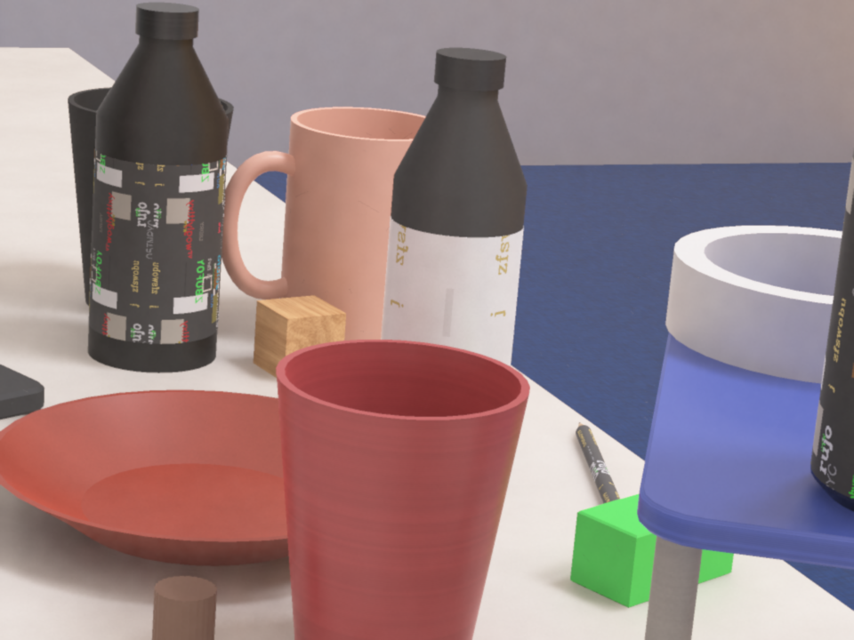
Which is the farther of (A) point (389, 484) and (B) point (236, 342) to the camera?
(B) point (236, 342)

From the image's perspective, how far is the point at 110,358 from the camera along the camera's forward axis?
3.447ft

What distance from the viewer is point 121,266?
1035mm

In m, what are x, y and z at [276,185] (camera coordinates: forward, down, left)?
(4.592, -0.287, 0.321)

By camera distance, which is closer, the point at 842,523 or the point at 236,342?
the point at 842,523

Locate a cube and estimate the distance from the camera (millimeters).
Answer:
(294, 328), 1044 millimeters

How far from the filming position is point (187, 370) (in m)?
1.05

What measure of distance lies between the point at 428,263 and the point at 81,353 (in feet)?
0.77

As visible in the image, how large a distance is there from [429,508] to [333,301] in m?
0.39

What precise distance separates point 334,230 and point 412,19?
147.64 inches

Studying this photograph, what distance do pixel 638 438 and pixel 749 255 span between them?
8.259 ft

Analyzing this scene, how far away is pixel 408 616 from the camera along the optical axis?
0.72m

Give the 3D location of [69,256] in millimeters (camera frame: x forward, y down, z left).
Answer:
(1240, -37, 205)

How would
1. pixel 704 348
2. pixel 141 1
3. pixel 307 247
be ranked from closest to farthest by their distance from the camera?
pixel 704 348 < pixel 307 247 < pixel 141 1

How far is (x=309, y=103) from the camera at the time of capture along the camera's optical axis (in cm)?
474.2

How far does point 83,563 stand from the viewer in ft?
2.69

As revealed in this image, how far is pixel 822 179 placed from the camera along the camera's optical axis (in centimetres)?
510.4

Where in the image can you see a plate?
[157,473]

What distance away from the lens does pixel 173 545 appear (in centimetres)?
79.8
